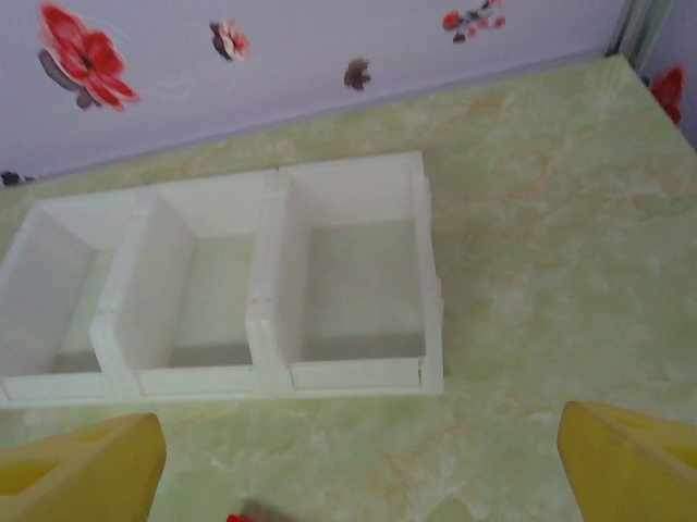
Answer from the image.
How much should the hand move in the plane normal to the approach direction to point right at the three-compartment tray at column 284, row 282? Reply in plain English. You'd move 5.2 cm left and 7.5 cm down.
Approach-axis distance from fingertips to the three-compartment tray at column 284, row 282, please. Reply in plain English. 21.4 cm from the fingertips.
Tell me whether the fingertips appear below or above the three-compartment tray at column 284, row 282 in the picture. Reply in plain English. The fingertips appear below the three-compartment tray at column 284, row 282 in the picture.
